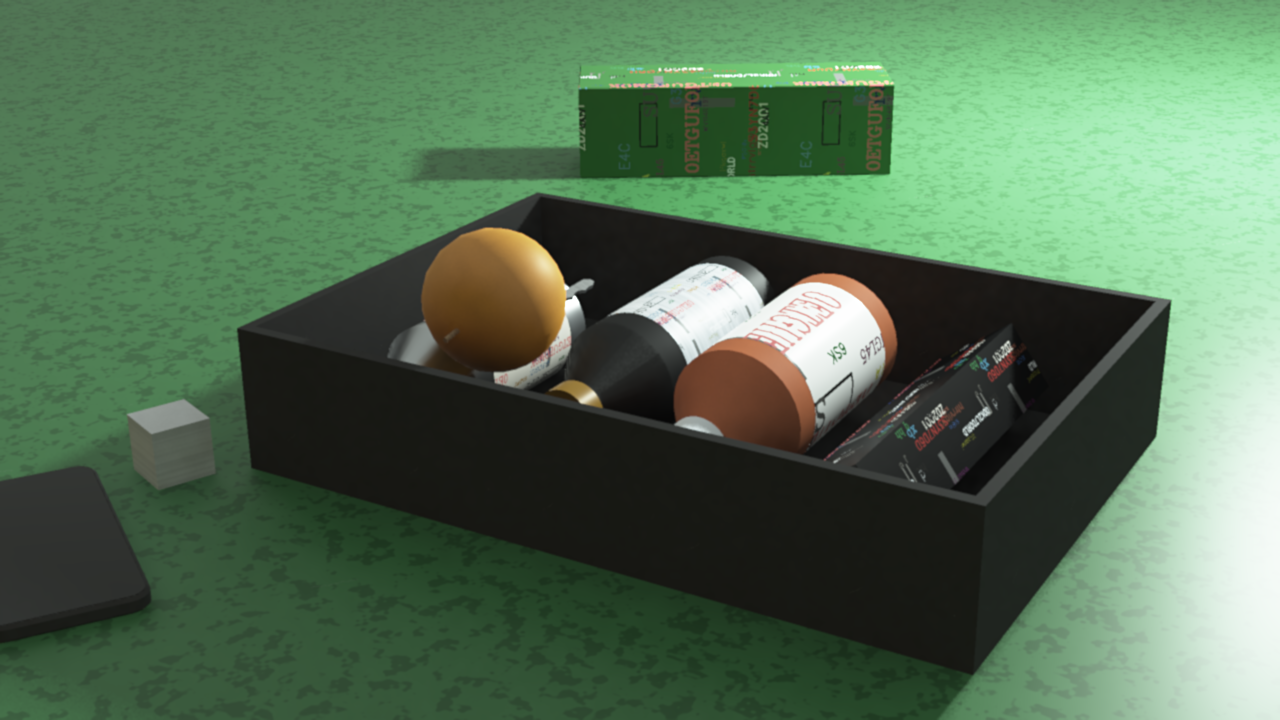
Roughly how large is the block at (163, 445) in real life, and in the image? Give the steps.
Physical size ≈ 4.0 cm
Opposite edges: (132, 454), (210, 434)
Size in pixels = √((210 - 132)² + (454 - 434)²) = 81 px
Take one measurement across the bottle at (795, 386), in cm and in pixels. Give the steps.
Physical size ≈ 6.5 cm
Opposite edges: (746, 320), (828, 430)
Size in pixels = √((828 - 746)² + (430 - 320)²) = 137 px
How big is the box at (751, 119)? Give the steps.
Physical size ≈ 23.8 cm
Opposite edges: (579, 121), (892, 118)
Size in pixels = √((892 - 579)² + (121 - 118)²) = 313 px
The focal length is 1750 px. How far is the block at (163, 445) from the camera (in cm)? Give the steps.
Distance from the camera = focal length · physical size / size in pixels = 1750 · 4.0 / 81 = 86.4 cm
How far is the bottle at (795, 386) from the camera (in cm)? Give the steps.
Distance from the camera = focal length · physical size / size in pixels = 1750 · 6.5 / 137 = 83.0 cm
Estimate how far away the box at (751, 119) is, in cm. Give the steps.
Distance from the camera = focal length · physical size / size in pixels = 1750 · 23.8 / 313 = 133.1 cm
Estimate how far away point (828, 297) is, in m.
0.868
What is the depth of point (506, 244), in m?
0.833
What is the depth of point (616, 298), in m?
1.040
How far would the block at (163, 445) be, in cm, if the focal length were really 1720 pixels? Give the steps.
Distance from the camera = focal length · physical size / size in pixels = 1720 · 4.0 / 81 = 84.9 cm
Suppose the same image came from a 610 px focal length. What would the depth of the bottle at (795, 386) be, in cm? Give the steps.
Distance from the camera = focal length · physical size / size in pixels = 610 · 6.5 / 137 = 28.9 cm
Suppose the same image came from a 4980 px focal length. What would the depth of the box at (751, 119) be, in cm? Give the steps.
Distance from the camera = focal length · physical size / size in pixels = 4980 · 23.8 / 313 = 378.7 cm
